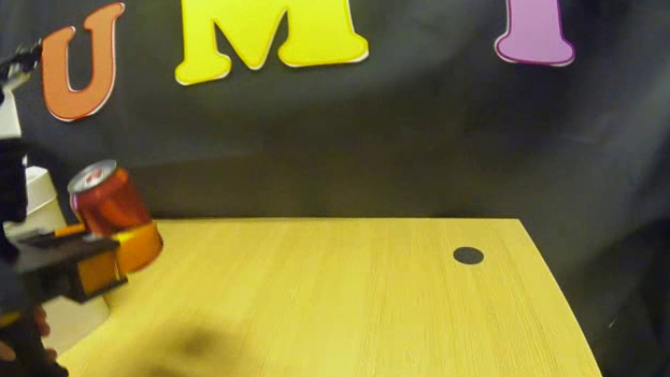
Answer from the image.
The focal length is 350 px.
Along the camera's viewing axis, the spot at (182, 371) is 35 cm out.
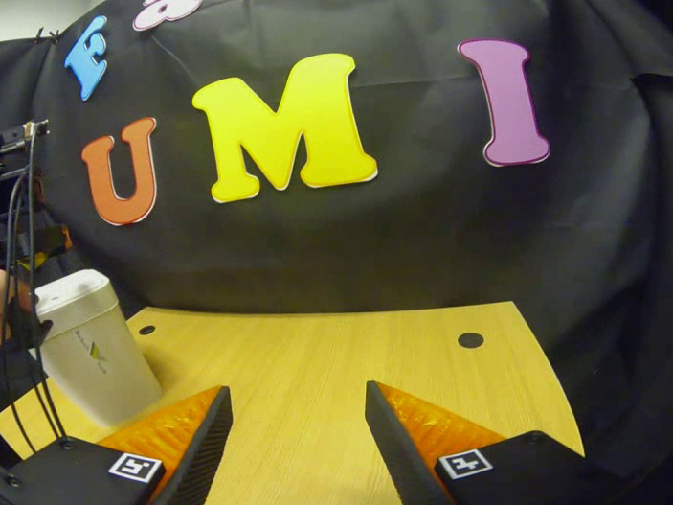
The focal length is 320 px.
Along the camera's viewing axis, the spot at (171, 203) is 63 cm out.
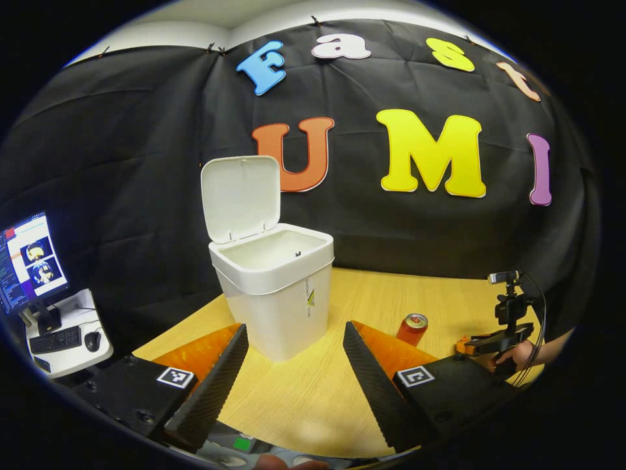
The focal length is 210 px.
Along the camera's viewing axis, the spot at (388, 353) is 9 cm out.
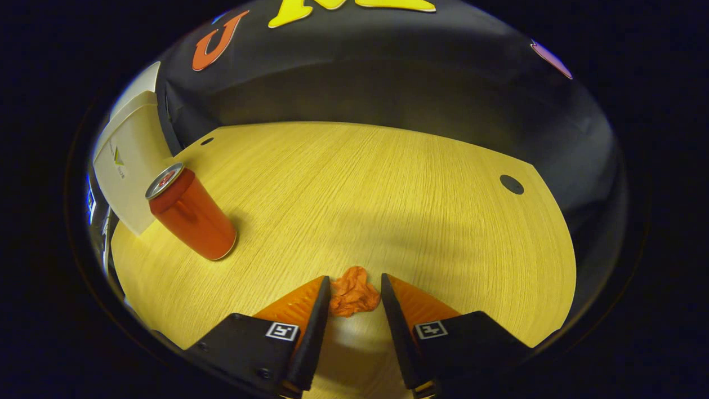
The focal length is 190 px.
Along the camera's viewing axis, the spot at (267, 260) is 15 cm out.
